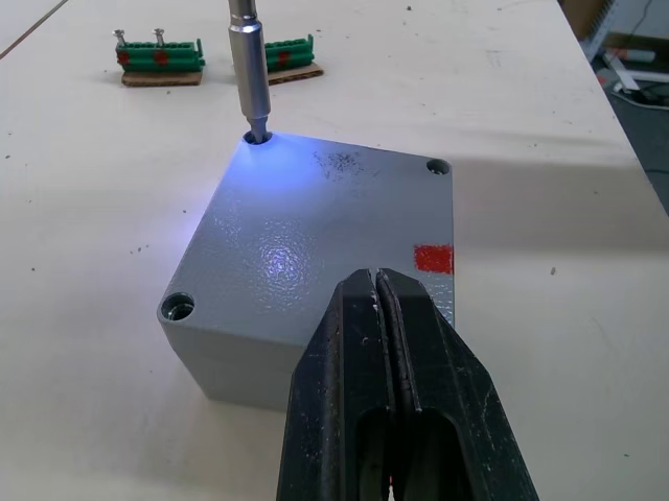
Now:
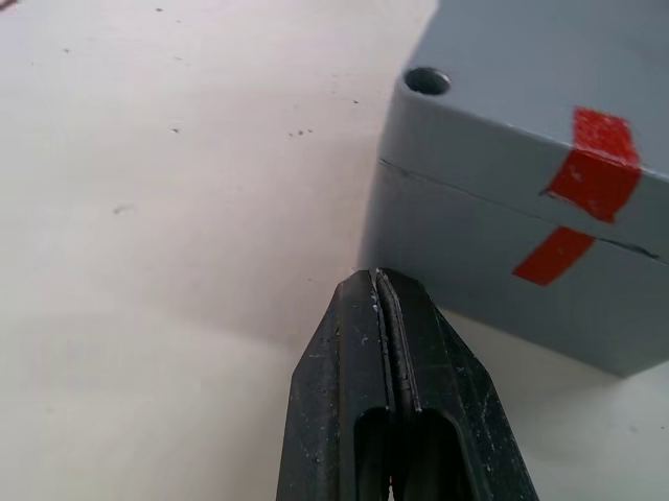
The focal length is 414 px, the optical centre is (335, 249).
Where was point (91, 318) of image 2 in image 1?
out of view
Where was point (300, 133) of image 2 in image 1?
[139, 250]
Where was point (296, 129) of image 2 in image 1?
[135, 249]
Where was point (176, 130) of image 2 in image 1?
[34, 270]
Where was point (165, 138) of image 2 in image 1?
[25, 279]
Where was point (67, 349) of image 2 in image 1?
out of view
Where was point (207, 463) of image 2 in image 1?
out of view
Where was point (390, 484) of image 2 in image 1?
on the gripper
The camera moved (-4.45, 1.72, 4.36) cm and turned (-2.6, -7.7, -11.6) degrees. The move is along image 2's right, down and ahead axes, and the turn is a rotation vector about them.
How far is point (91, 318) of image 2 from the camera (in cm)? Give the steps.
In image 1: out of view, so can't triangulate
Depth by eye ≈ 9.8 cm
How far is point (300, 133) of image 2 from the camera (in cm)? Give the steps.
In image 1: (139, 250)
Lens distortion: small
With the camera's turn undone = (139, 250) rotated by (2.6, 7.7, 11.6) degrees = (208, 200)
Disparity in x = 208 - 300 = -92 px
Pixels from centre = 208 - 335 = -127 px
Depth = (focal length · move right - pixels from centre · move ahead) / disparity = (414 · (-4.45) - (-127) · 4.36) / (-92) = (-1842.3 - (-553.72)) / (-92) = -1288.58 / (-92) = 14.0 cm
